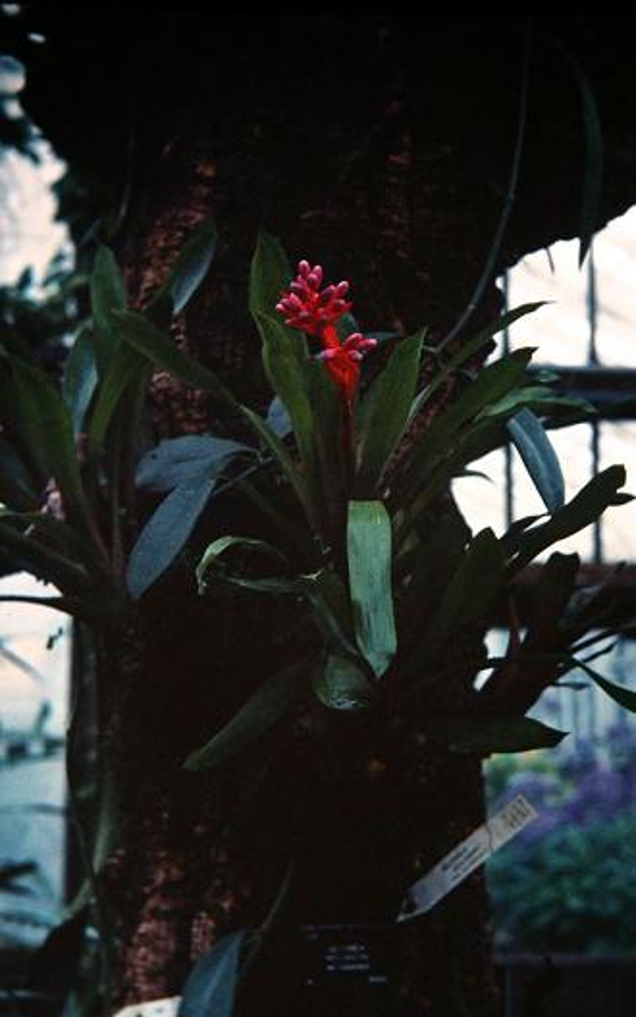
<question>depth of the white plastic tag at <467, 858>
Report lengths in cm.</question>
<answer>148 centimetres, roughly.</answer>
<question>Depth of point <228, 655> from the viewer (cm)?</question>
<answer>The depth is 153 centimetres.</answer>
<question>If I'm looking through this camera, how far away is the long pointed leaf at <371, 582> (cm)?</question>
<answer>Looks like 124 centimetres.</answer>
<question>How far off is the green leaf at <211, 386> from the red flower spike at <322, 326> (cm)?</question>
<answer>Roughly 16 centimetres.</answer>
<question>need distance the white plastic tag at <467, 858> to the long pointed leaf at <371, 582>
Report lengths in cm.</question>
<answer>Looks like 34 centimetres.</answer>
